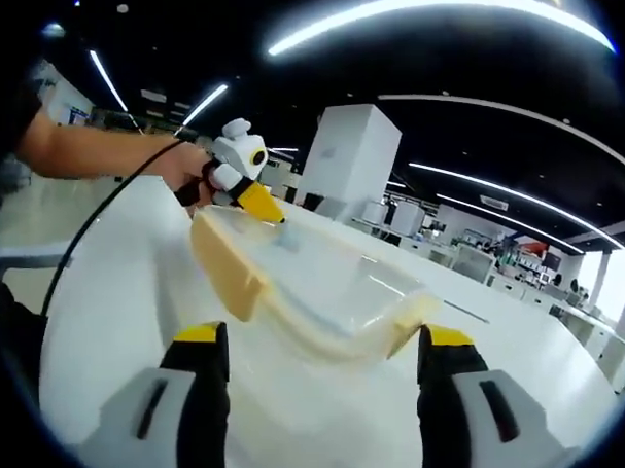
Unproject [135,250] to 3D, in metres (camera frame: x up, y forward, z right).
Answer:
(-0.020, 0.203, -0.219)

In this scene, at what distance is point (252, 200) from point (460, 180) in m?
5.588

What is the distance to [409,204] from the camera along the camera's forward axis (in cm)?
245.3

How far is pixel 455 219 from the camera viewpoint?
16.162ft

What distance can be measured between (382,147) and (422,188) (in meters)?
2.530

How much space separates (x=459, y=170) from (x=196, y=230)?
531.0cm

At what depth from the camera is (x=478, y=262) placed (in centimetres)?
166.7

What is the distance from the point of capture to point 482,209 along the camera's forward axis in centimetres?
463.0

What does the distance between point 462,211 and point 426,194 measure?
1.262 m

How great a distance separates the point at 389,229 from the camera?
101.05 inches

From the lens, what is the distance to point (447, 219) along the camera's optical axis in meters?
5.052

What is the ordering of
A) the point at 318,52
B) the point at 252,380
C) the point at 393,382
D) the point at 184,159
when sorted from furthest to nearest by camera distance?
the point at 318,52, the point at 184,159, the point at 393,382, the point at 252,380

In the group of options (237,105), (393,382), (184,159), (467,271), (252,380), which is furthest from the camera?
(237,105)

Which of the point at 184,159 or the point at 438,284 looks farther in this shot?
the point at 438,284

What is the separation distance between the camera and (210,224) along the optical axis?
137mm

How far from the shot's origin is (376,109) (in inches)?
115.73

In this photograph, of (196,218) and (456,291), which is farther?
(456,291)

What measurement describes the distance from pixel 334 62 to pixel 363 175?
1.790m

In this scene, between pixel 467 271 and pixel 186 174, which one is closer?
pixel 186 174

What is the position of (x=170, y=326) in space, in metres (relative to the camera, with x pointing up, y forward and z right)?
(-0.069, 0.127, -0.107)

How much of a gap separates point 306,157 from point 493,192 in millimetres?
4625

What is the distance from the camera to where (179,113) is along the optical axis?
4971mm

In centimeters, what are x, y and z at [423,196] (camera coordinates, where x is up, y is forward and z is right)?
(98.2, 515.6, 291.7)
